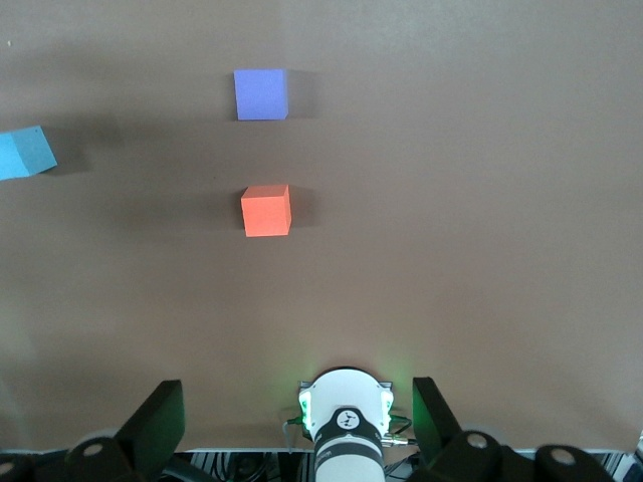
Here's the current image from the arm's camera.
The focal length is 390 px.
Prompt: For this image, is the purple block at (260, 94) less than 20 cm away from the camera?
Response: no

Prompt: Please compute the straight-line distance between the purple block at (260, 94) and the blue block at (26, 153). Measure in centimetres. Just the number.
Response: 34.0

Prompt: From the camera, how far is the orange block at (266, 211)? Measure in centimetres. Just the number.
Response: 55.7

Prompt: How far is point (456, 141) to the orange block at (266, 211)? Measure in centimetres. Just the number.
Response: 29.5

